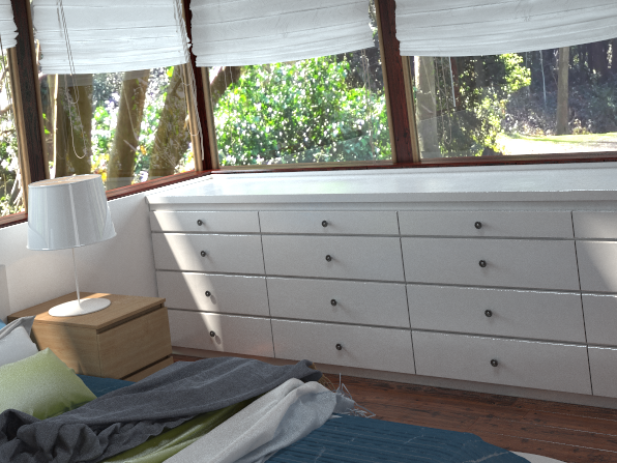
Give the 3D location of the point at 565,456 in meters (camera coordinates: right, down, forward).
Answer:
(0.92, 0.78, 3.49)

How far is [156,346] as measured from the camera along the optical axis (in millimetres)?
4169

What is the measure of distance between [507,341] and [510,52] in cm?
136

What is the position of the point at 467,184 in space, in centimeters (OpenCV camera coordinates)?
(71, -21, 413)

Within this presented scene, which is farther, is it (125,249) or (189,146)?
(189,146)

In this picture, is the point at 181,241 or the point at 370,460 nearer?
the point at 370,460

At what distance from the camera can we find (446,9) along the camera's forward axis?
4446mm

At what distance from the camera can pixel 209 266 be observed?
482cm

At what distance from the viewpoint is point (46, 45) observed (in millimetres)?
4468

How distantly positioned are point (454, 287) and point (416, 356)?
0.39 meters

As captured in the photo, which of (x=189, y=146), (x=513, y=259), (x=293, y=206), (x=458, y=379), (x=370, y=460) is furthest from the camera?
(x=189, y=146)

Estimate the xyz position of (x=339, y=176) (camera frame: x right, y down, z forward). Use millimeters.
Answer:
(165, -297, 4906)

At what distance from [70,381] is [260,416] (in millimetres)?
826

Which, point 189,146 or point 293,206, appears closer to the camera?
point 293,206

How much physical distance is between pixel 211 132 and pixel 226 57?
0.51 m

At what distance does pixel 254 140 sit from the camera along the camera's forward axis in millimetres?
5389

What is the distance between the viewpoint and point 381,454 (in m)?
2.92

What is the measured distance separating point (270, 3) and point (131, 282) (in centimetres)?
172

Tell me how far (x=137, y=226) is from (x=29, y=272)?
2.47ft

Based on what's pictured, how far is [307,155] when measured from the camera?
5205 millimetres

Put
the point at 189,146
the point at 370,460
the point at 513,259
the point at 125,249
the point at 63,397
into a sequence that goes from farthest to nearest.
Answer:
the point at 189,146
the point at 125,249
the point at 513,259
the point at 63,397
the point at 370,460

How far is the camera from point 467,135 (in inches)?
183

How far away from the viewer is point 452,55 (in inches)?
177
